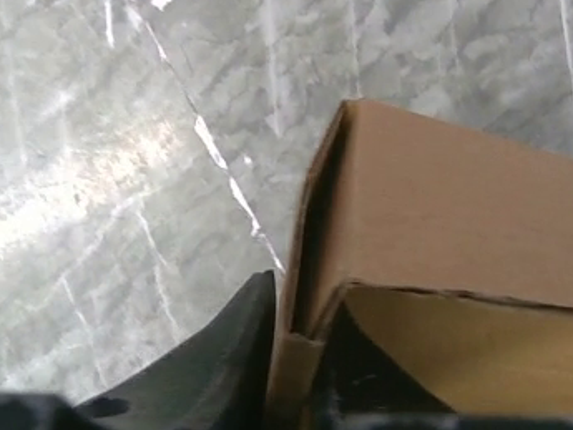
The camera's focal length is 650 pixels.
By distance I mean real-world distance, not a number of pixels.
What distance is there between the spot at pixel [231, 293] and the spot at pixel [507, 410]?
9.8 centimetres
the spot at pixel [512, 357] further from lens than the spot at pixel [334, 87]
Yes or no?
No
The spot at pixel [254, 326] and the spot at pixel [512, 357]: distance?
roughly 9.3 centimetres
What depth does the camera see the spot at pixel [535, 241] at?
Close to 8.9 centimetres.
